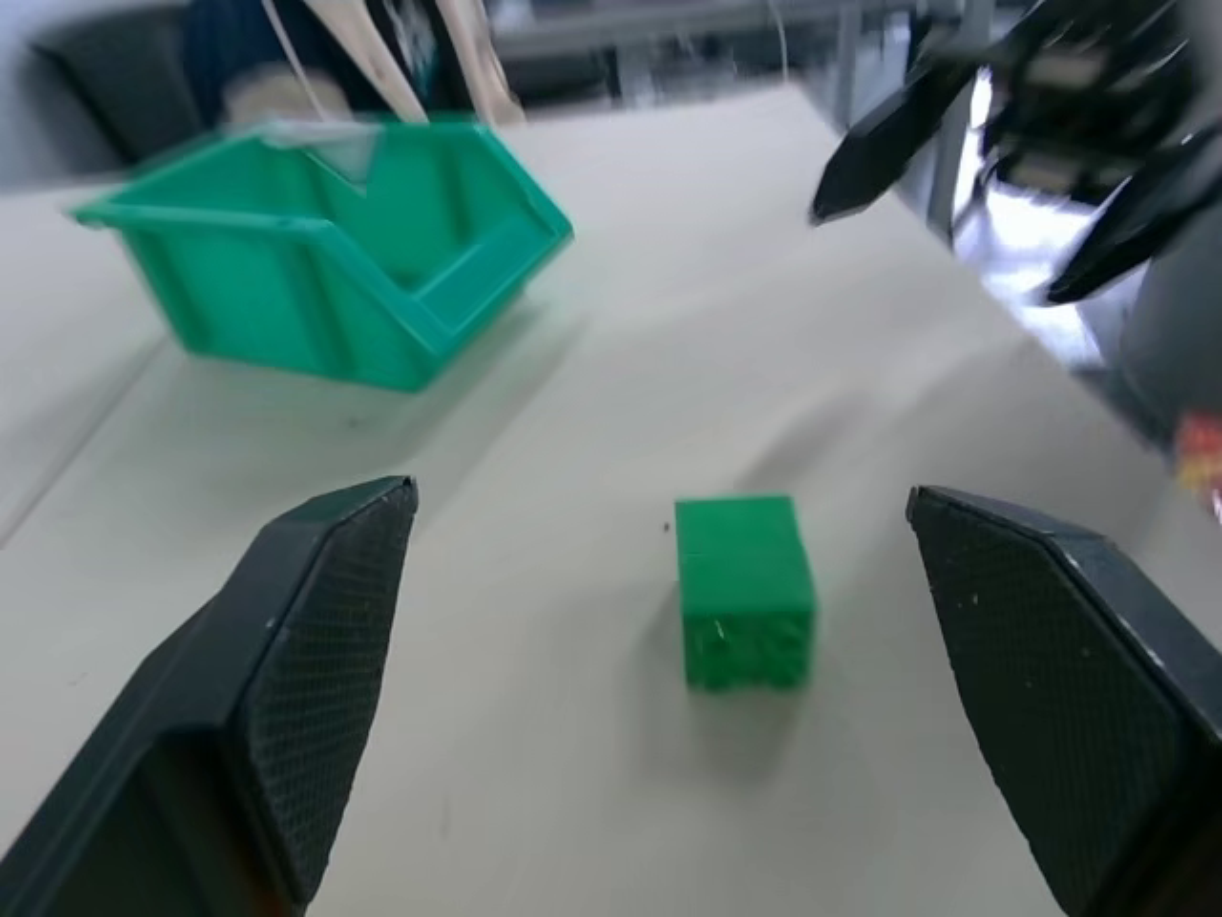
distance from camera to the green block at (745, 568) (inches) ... 7
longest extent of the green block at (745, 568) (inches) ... 2
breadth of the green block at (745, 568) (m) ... 0.03
